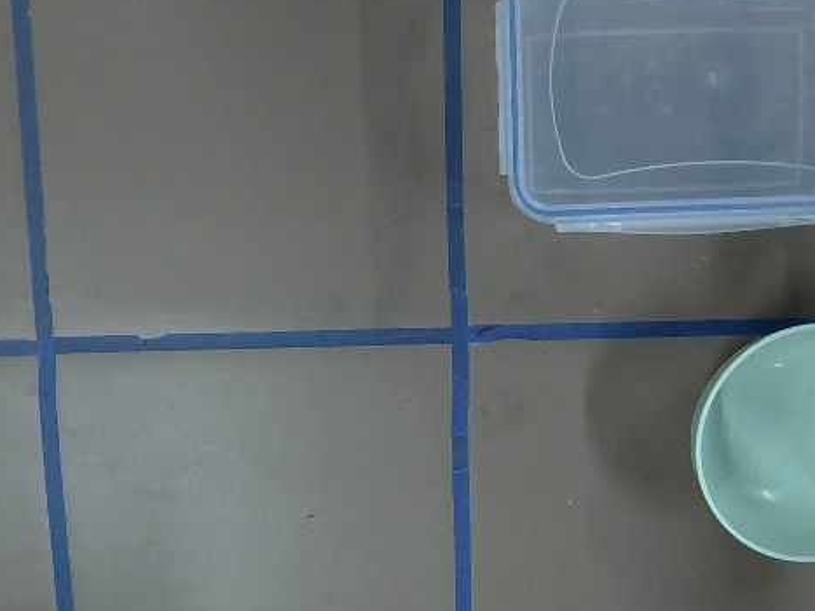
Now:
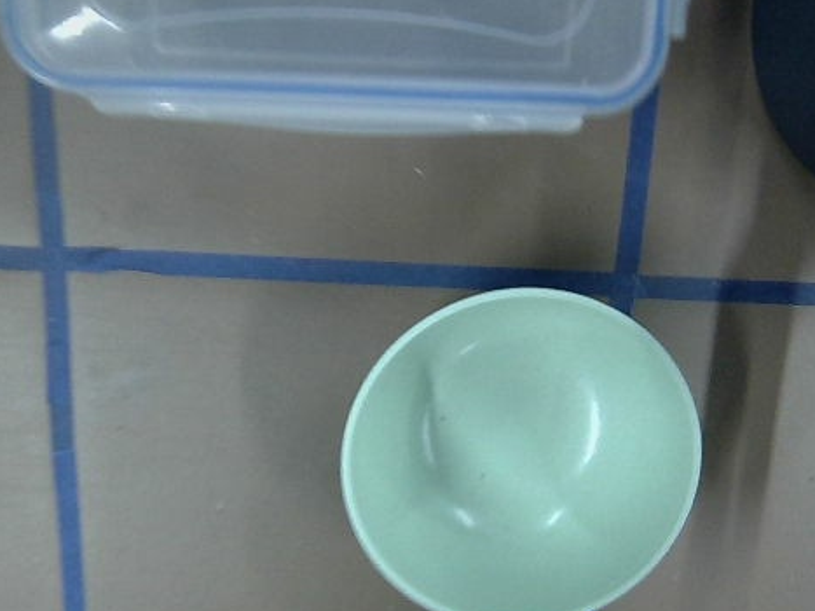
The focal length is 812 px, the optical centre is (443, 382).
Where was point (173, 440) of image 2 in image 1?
[538, 457]
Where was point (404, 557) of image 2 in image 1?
[730, 518]
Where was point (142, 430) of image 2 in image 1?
[516, 451]
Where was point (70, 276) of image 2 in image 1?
[471, 346]
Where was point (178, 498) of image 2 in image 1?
[540, 500]
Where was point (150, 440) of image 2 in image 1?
[522, 458]
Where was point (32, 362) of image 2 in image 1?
[442, 408]
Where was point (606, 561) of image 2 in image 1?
out of view
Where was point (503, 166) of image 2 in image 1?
[760, 251]
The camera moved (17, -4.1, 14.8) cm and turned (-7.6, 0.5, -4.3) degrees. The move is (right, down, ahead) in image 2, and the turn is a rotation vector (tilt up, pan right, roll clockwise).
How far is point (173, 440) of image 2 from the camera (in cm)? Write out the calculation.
Match in image 1: (538, 457)
Lens distortion: small
Corrected for the turn = (538, 457) rotated by (7.6, -0.5, 4.3) degrees = (529, 356)
Shift in x = 529 - 173 = 356 px
Pixels from centre = 529 - 443 = 86 px
Depth = (focal length × move right - pixels from centre × move ahead) / shift = (812 × 17 - 86 × 14.8) / 356 = (13804 - 1272.8) / 356 = 12531.2 / 356 = 35.2 cm
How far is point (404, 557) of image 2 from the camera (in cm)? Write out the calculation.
Match in image 1: (730, 518)
Lens distortion: small
Corrected for the turn = (730, 518) rotated by (7.6, -0.5, 4.3) degrees = (711, 429)
Shift in x = 711 - 404 = 307 px
Pixels from centre = 711 - 443 = 268 px
Depth = (focal length × move right - pixels from centre × move ahead) / shift = (812 × 17 - 268 × 14.8) / 307 = (13804 - 3966.4) / 307 = 9837.6 / 307 = 32.0 cm
